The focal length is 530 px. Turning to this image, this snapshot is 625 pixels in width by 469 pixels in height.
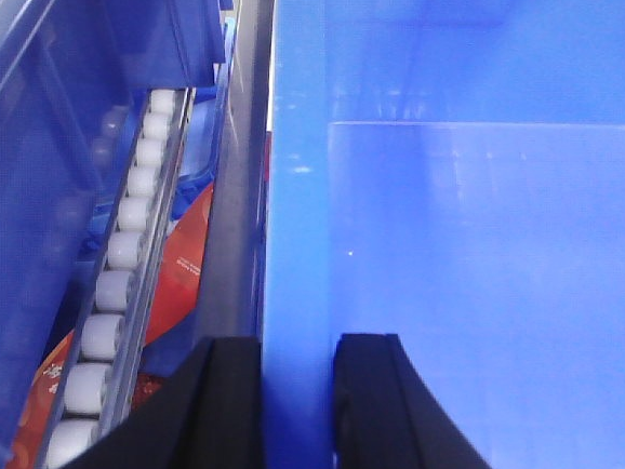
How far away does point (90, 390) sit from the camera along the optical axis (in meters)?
0.342

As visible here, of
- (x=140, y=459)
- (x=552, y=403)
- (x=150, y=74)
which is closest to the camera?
(x=140, y=459)

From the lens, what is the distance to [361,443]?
0.080 metres

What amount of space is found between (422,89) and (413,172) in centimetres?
5.0

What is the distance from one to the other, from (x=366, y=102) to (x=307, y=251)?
239 millimetres

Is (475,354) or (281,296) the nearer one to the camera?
(281,296)

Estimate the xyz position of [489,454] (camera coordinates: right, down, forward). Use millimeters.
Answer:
(79, 99, 251)

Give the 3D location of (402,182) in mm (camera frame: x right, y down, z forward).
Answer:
(54, -32, 325)

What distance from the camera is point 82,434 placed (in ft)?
1.079

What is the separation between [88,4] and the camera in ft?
1.194

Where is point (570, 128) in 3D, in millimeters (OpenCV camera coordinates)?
(165, -68, 351)

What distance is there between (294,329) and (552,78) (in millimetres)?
272

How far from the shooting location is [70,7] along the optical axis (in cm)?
33.1

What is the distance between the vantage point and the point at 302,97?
0.132 m

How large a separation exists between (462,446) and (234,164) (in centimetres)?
37.0

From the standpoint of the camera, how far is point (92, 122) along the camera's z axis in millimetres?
386

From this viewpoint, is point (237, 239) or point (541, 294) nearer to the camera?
point (541, 294)

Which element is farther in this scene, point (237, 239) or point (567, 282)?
point (237, 239)

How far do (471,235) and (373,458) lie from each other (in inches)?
9.78

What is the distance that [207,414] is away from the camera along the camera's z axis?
89 millimetres

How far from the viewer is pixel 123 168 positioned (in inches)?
17.66

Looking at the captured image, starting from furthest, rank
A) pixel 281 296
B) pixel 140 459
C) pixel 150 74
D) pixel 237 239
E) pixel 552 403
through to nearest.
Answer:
pixel 150 74, pixel 237 239, pixel 552 403, pixel 281 296, pixel 140 459

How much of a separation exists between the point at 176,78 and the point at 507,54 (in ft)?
0.983
